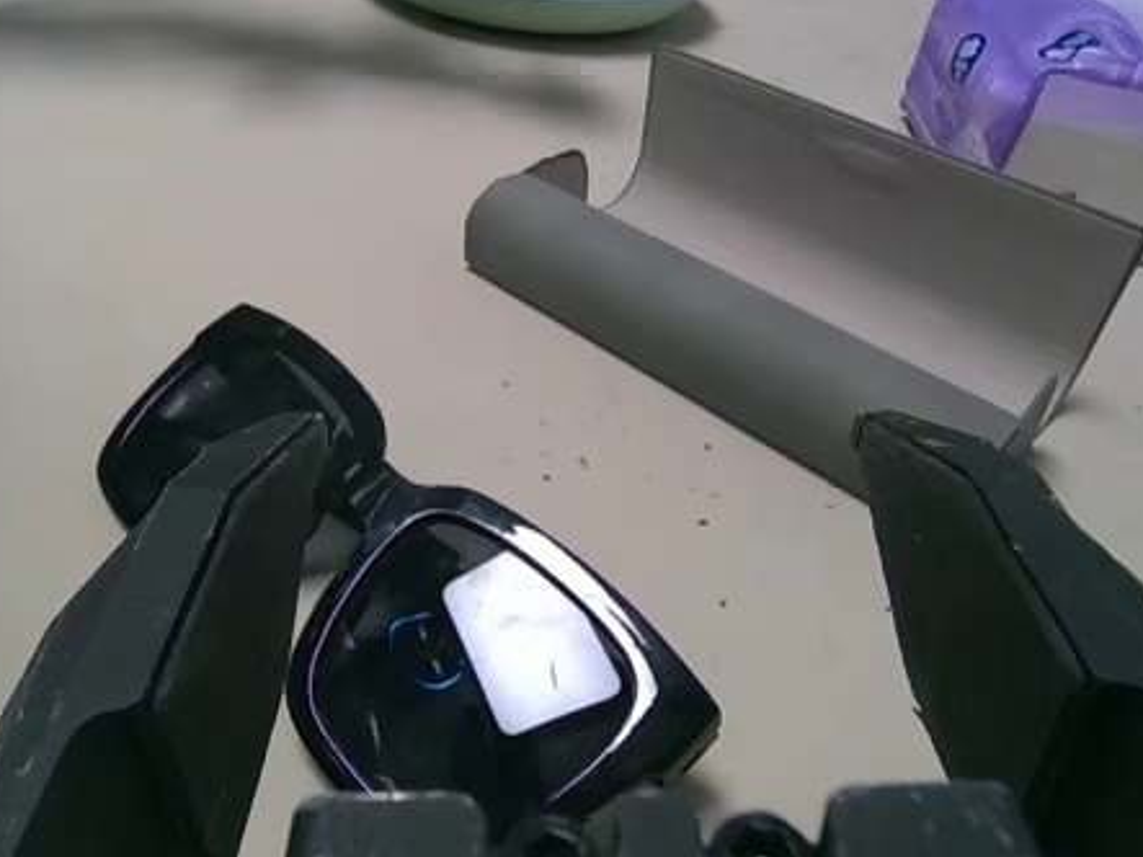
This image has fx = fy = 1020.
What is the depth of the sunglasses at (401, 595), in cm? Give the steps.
Physical size ≈ 4.9 cm
Edges: (289, 714), (492, 501)
Apparent size = √((492 − 289)² + (714 − 501)²) = 294 px
Depth = focal length × physical size / apparent size = 1020 × 4.9 / 294 = 17.0 cm
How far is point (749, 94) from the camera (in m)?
0.308
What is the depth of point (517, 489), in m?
0.219
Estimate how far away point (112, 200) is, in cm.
29.5
